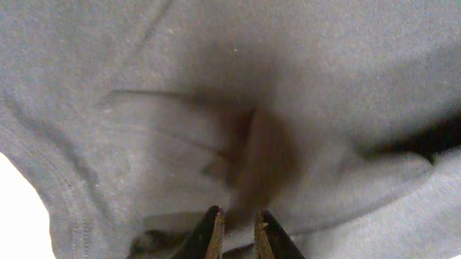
The arm's lateral step to align the jaws with the cloth @ (363, 62) is seventy-three millimetres to the right.
Projected onto the approach axis, the distance from the fingertips to the cloth @ (363, 62) comes to eighty-three millimetres.
As shown by the wrist cam, the gripper reaches the cloth @ (363, 62) in aim by moving up.
